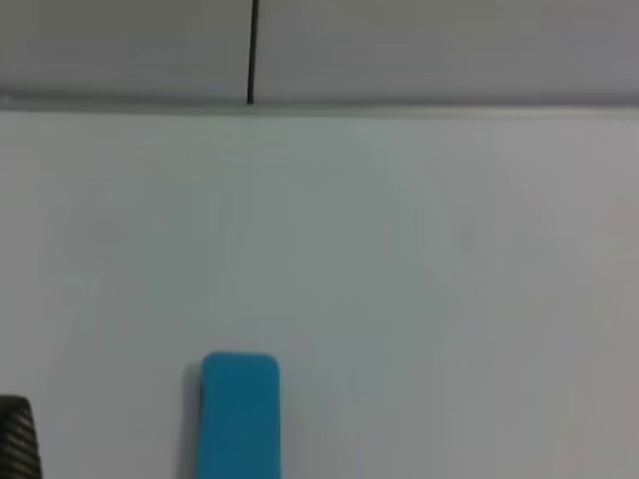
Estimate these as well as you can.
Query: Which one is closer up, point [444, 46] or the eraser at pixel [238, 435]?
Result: eraser at pixel [238, 435]
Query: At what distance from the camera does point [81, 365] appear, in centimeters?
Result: 46.2
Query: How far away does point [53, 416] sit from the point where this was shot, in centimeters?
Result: 43.5
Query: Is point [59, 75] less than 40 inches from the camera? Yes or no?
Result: yes
